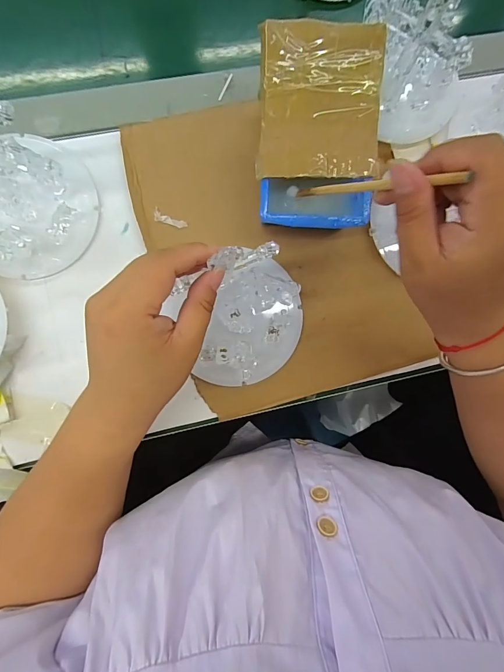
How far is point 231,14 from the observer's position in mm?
1201

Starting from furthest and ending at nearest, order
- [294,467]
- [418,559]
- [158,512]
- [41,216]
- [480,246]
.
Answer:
[41,216]
[294,467]
[158,512]
[418,559]
[480,246]

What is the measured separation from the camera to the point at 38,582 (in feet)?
0.78

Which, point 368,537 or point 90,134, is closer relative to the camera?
point 368,537

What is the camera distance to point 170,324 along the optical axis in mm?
215

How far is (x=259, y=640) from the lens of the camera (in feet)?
0.57

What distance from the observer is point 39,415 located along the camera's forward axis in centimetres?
33.1

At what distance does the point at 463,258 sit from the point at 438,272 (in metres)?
0.01

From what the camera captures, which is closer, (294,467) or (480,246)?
(480,246)

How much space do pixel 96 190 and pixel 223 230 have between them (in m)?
0.12

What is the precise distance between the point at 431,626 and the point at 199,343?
196mm

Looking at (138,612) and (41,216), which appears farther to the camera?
(41,216)

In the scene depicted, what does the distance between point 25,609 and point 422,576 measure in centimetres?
25.8

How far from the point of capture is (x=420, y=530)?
0.710 ft

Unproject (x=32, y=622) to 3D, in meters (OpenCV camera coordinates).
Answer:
(-0.146, 0.190, 0.232)

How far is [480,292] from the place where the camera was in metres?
0.19

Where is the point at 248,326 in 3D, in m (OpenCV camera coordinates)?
(-0.004, -0.008, 0.327)

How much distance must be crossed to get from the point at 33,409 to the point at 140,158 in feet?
0.85

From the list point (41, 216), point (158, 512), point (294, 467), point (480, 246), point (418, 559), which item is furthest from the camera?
point (41, 216)

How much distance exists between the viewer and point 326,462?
292 millimetres

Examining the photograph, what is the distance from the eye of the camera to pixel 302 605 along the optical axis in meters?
0.19

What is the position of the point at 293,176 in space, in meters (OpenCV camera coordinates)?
(0.035, -0.133, 0.291)

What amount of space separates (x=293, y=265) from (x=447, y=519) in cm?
24.2
